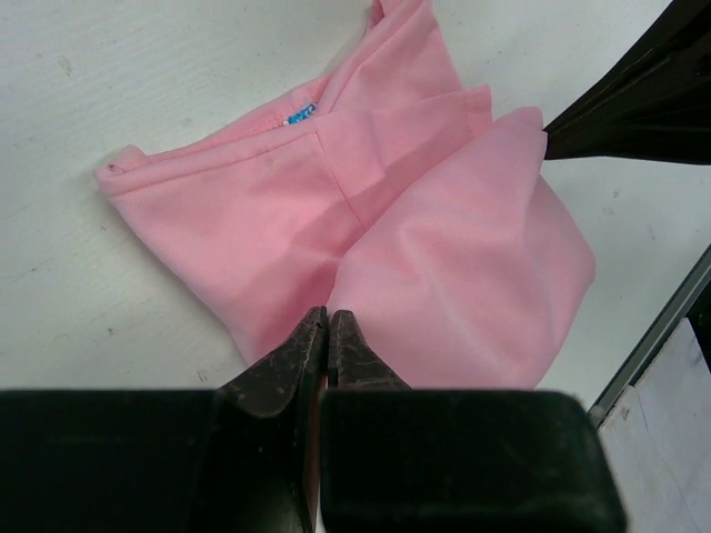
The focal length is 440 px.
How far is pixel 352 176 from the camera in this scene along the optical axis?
0.231 metres

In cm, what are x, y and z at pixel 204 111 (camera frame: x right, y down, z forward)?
(-7.0, -7.8, 21.3)

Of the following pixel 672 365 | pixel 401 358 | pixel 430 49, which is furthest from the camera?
pixel 672 365

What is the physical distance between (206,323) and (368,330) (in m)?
0.088

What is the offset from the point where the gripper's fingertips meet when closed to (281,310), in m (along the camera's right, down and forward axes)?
(-0.026, 0.002, 0.061)

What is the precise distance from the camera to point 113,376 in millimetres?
191

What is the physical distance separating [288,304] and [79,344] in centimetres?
9.2

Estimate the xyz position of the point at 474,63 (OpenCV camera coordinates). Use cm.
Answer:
(8.5, -13.7, 28.7)

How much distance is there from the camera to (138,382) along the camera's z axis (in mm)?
195

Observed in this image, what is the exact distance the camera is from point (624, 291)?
339 mm

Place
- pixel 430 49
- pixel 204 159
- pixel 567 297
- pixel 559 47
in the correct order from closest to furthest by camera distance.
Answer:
pixel 204 159 < pixel 567 297 < pixel 430 49 < pixel 559 47

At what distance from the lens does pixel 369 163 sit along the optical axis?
23.5 centimetres

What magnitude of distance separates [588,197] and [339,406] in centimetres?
35.2

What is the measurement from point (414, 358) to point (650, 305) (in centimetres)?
28.4

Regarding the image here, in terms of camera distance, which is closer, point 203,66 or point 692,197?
point 203,66

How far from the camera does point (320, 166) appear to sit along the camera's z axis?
0.224m

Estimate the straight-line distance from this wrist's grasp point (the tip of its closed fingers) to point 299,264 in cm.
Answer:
7.0

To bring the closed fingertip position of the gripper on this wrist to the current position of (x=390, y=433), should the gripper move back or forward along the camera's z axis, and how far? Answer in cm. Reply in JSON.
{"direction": "back", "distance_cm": 11.7}

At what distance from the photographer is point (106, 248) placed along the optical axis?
0.192 m

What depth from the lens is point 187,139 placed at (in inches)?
8.22

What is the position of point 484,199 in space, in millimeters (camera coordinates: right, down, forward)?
(64, -33, 203)

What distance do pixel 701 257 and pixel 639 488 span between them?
0.211 m

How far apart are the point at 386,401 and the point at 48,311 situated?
0.197 m

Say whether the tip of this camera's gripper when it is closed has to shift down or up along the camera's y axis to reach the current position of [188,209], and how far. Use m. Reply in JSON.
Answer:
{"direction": "up", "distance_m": 0.045}

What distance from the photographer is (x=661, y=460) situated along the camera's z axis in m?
0.347

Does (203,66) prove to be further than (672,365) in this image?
No

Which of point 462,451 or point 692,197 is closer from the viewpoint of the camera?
point 462,451
